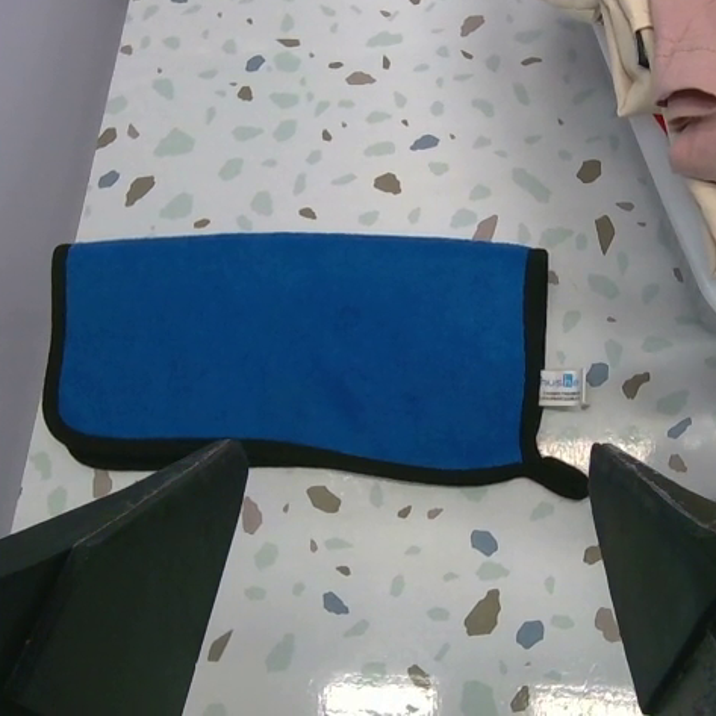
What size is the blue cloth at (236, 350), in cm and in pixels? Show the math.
Actual span: about 29.3 cm
Edges: (54, 343), (541, 364)
Apparent span = sqrt((541 - 54)^2 + (364 - 343)^2) = 487 px
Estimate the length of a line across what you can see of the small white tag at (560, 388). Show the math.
Actual span: about 2.4 cm
Edges: (541, 388), (585, 388)
Apparent span = 585 - 541 = 44 px
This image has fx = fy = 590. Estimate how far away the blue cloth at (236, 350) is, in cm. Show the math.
Distance from the camera = focal length * actual span / apparent span = 590 * 29.3 / 487 = 35.5 cm
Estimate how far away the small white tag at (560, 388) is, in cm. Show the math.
Distance from the camera = focal length * actual span / apparent span = 590 * 2.4 / 44 = 32.2 cm
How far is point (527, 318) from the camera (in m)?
0.332
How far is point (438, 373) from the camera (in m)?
0.340
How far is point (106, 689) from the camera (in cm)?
8.7
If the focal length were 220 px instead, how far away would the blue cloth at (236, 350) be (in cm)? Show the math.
Distance from the camera = focal length * actual span / apparent span = 220 * 29.3 / 487 = 13.2 cm
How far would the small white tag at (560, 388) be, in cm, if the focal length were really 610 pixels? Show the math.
Distance from the camera = focal length * actual span / apparent span = 610 * 2.4 / 44 = 33.3 cm
